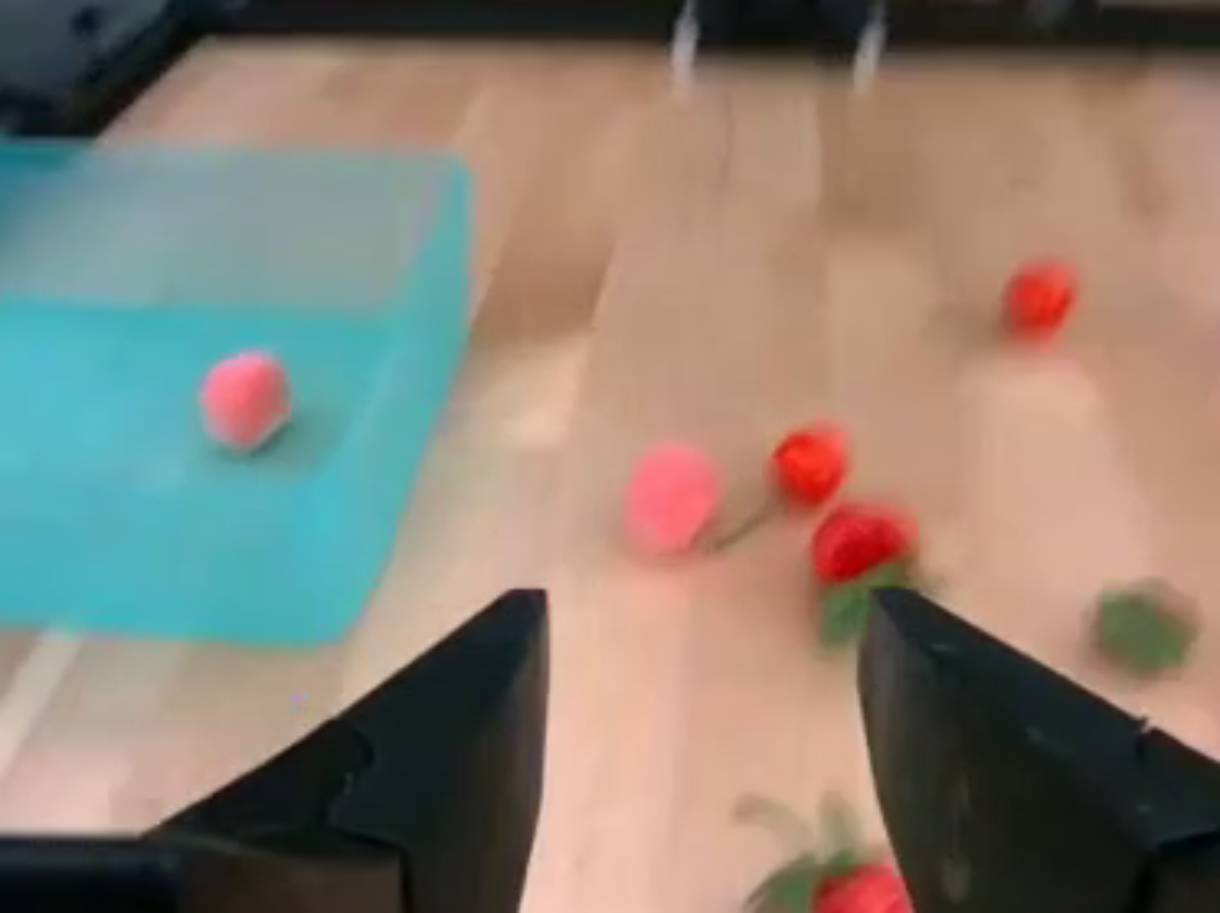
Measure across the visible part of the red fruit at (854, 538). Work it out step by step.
True size ≈ 2.8 cm
Edge pixels: (812, 557), (905, 517)
Size in pixels = √((905 - 812)² + (557 - 517)²) = 101 px
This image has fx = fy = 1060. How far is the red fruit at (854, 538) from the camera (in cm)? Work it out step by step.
Distance = focal length · true size / size in pixels = 1060 · 2.8 / 101 = 29.4 cm
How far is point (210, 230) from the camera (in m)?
0.404
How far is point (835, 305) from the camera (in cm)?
42.9
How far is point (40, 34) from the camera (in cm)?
286.3
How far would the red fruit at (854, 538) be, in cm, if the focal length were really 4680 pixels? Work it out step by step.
Distance = focal length · true size / size in pixels = 4680 · 2.8 / 101 = 129.7 cm
